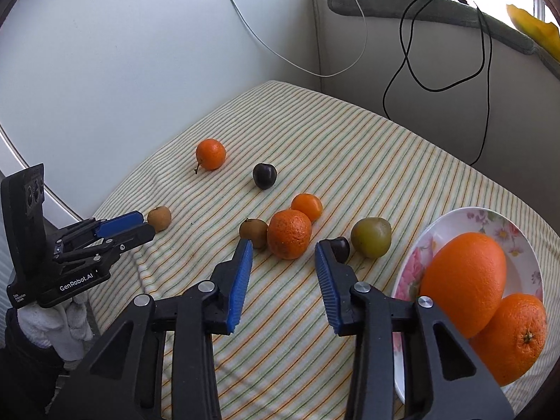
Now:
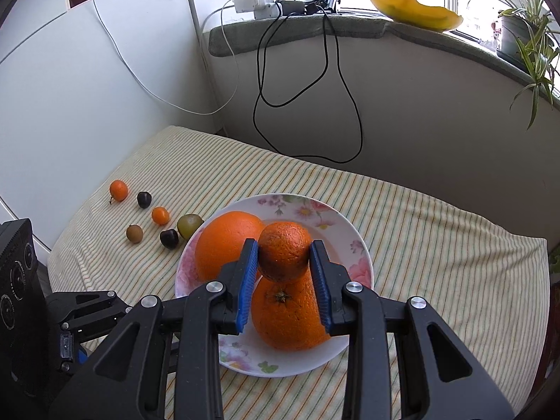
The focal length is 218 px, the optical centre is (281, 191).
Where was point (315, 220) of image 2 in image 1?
[510, 245]
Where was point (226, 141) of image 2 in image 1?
[372, 115]
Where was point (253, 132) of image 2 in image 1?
hidden
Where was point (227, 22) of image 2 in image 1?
out of view
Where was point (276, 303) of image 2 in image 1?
[523, 344]
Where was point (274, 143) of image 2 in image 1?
hidden
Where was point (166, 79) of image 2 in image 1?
[273, 24]
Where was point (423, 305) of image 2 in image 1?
on the gripper
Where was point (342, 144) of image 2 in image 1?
[463, 146]
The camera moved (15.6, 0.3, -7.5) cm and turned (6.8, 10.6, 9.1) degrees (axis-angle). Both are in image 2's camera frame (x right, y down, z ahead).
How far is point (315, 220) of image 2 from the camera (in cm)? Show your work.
In image 1: (510, 245)
Lens distortion: too large to triangulate
Depth ≈ 21.2 cm
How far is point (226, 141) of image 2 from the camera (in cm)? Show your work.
In image 1: (372, 115)
Lens distortion: too large to triangulate
Depth ≈ 37.1 cm
